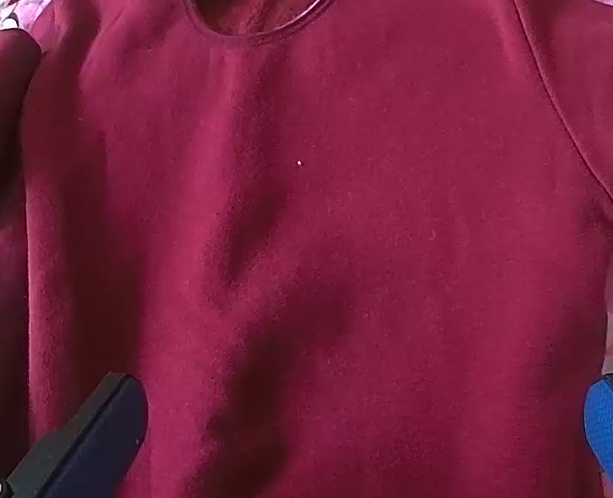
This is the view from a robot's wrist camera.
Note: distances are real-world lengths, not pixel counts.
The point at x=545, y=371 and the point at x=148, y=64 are 259 mm apart.
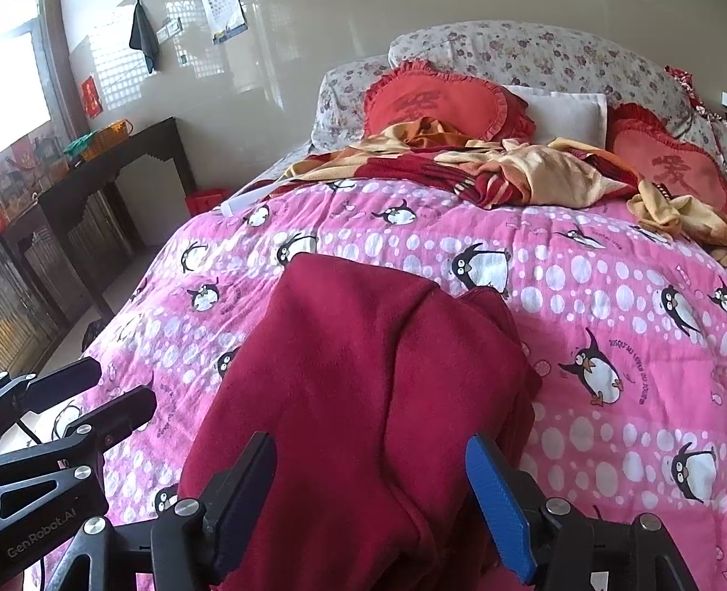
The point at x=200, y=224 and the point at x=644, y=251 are 565 mm apart.
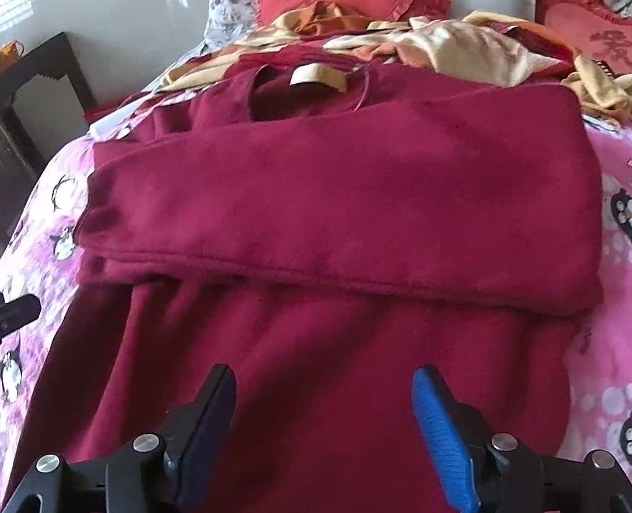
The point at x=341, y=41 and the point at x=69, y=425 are 460 mm apart.
